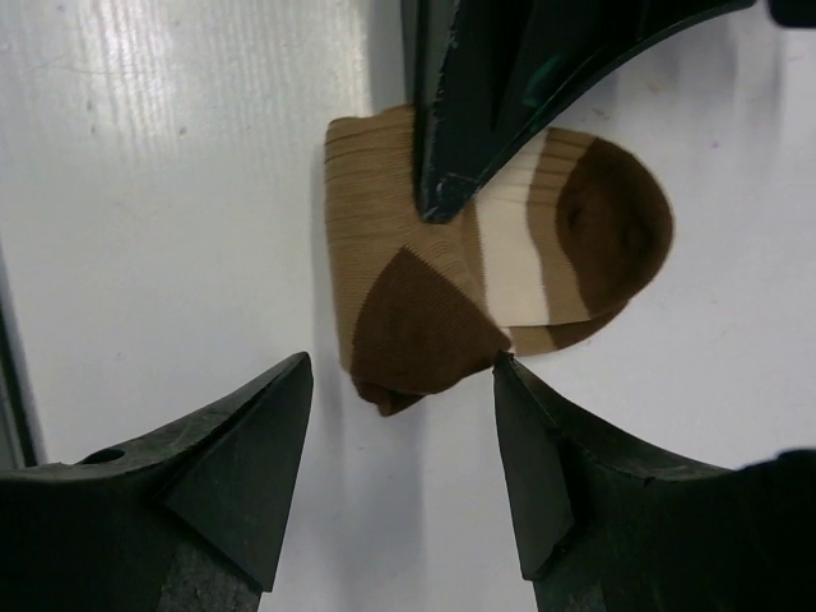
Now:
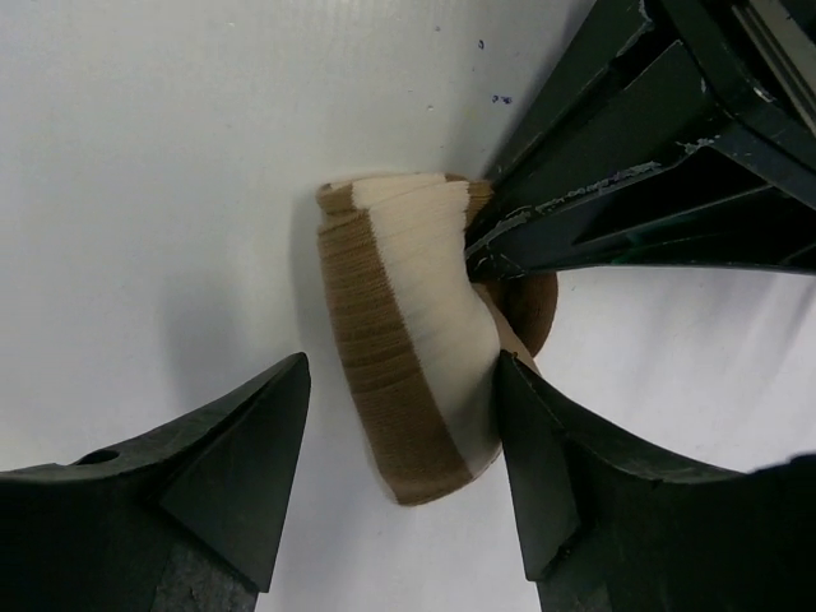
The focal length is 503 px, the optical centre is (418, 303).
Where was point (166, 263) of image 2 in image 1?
[290, 347]
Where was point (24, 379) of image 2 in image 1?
hidden
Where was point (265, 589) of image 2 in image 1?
on the gripper
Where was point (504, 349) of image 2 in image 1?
moved
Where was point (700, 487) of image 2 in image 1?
on the gripper
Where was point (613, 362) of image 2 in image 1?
[652, 382]
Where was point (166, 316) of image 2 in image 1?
hidden
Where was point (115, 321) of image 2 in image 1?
hidden
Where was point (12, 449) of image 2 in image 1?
hidden
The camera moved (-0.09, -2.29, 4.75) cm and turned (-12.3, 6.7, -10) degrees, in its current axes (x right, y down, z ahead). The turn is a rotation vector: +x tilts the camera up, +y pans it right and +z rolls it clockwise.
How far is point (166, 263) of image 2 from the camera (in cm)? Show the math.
In image 1: (290, 347)
Lens distortion: small
Without the rotation = (290, 347) rotated by (12.3, -6.7, 10) degrees = (227, 209)
Parallax in x = 227 - 166 = 61 px
Pixels from centre = 227 - 418 = -191 px
Depth = (focal length × move right - pixels from centre × move ahead) / parallax = (503 × (-0.09) - (-191) × 4.75) / 61 = (-45.27 - (-907.25)) / 61 = 861.98 / 61 = 14.1 cm
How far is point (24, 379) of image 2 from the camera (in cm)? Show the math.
In image 1: hidden, so can't triangulate
Depth ≈ 13.5 cm
